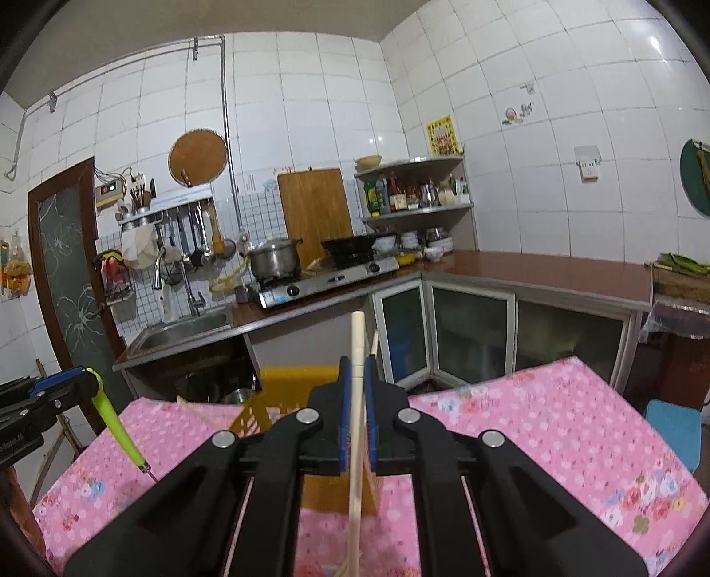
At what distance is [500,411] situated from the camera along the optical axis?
35.9 cm

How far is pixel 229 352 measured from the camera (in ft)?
3.550

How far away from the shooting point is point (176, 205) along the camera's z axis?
118.7cm

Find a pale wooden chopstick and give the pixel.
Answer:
(356,421)

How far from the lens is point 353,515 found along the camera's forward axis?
0.275ft

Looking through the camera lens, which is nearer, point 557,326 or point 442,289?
point 557,326

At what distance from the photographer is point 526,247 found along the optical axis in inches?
53.33

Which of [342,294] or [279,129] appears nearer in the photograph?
[342,294]

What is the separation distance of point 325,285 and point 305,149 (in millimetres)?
985

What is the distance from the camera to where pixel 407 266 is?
154.4 cm

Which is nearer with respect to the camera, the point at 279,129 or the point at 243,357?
the point at 243,357

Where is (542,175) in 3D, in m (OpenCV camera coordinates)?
(0.999, -0.623, 1.119)

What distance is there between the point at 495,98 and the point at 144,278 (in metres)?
2.300

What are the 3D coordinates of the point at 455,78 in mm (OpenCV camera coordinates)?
(661, -1407, 1308)

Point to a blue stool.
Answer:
(674, 430)

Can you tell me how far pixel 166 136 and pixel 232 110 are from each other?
0.446 meters

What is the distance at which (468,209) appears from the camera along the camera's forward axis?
64.80 inches

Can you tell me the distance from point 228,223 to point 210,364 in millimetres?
822

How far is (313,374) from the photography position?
0.935 feet
